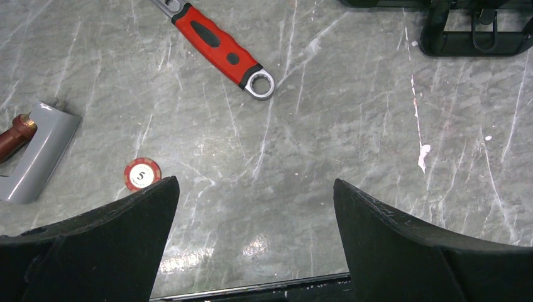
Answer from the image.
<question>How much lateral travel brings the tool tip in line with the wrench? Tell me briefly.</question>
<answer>The left-right offset of the wrench with respect to the end effector is 0.048m left.</answer>
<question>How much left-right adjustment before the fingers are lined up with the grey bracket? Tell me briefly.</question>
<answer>The TCP must translate sideways to align with the grey bracket, by 0.226m left.</answer>
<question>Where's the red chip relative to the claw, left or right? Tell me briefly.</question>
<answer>For alignment with the red chip, the direction of travel is left.</answer>
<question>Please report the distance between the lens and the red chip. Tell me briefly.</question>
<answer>The red chip lies at roughly 0.297m from the camera.</answer>
